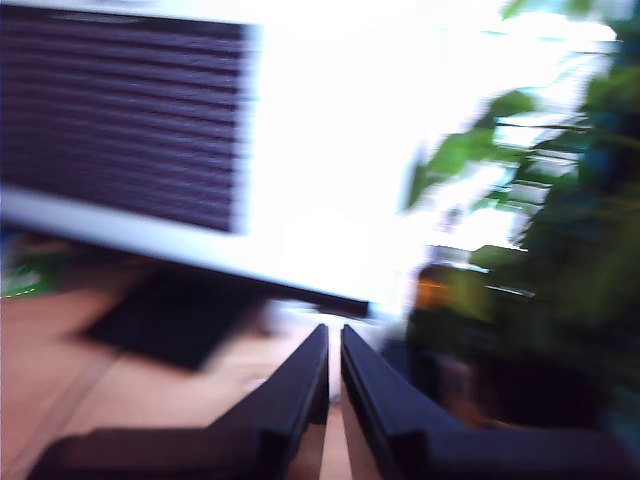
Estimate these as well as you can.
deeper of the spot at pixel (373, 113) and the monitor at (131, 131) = the monitor at (131, 131)
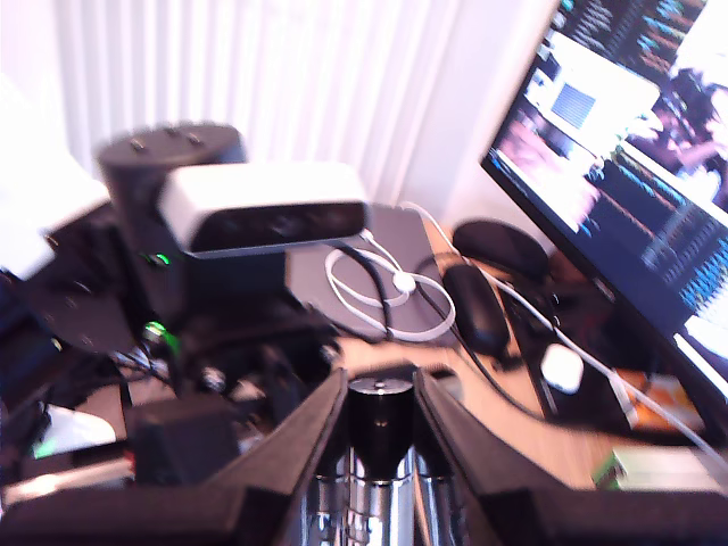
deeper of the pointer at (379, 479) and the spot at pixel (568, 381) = the spot at pixel (568, 381)
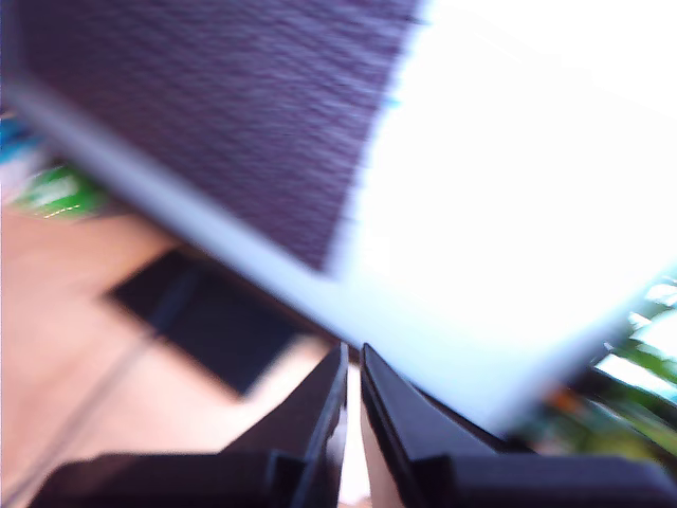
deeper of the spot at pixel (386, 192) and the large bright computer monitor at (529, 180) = the spot at pixel (386, 192)
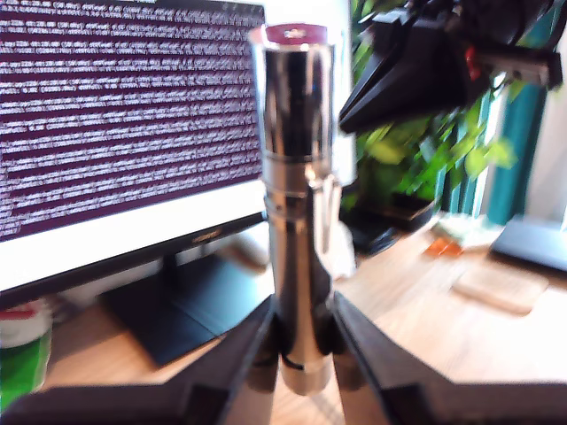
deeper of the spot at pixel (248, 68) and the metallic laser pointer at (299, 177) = the spot at pixel (248, 68)
